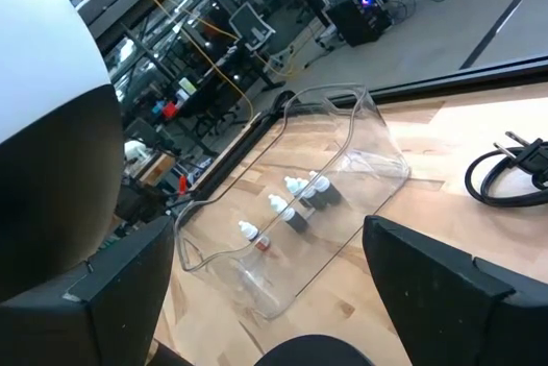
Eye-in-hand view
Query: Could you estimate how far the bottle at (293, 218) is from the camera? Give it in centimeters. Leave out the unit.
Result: 42.3
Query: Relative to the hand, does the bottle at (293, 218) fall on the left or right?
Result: right
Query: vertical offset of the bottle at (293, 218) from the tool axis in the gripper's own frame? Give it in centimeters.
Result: 14.1 down
